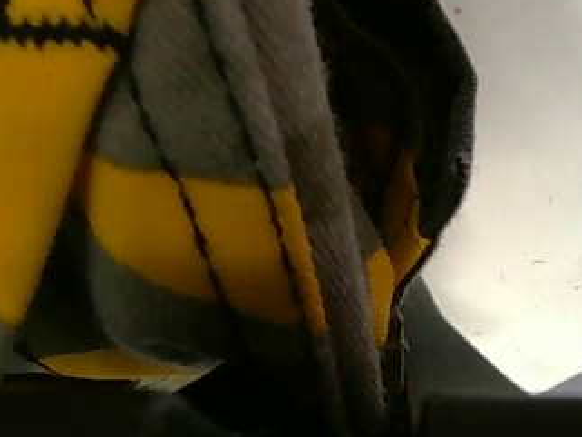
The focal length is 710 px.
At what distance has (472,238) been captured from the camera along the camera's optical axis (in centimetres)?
18.5

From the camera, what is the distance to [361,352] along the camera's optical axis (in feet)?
0.28

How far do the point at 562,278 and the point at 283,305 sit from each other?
142 millimetres

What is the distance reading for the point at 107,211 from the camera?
0.302 feet

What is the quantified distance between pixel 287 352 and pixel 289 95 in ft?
0.10

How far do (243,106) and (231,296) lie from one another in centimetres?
2.5

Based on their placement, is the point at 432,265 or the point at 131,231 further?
the point at 432,265

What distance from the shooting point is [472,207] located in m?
0.18

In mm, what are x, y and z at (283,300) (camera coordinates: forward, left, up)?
(87, 1, -10)

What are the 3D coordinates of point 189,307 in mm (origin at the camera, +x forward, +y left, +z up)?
(94, 12, -11)

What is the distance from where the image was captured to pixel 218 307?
9.2 centimetres

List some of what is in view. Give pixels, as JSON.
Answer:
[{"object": "trousers", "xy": [97, 15]}]

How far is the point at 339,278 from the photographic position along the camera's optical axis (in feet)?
0.28

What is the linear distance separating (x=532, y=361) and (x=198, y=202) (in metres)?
0.19

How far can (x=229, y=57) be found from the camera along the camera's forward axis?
7.7cm

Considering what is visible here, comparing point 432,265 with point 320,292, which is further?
point 432,265

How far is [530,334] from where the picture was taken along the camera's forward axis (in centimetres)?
22.6
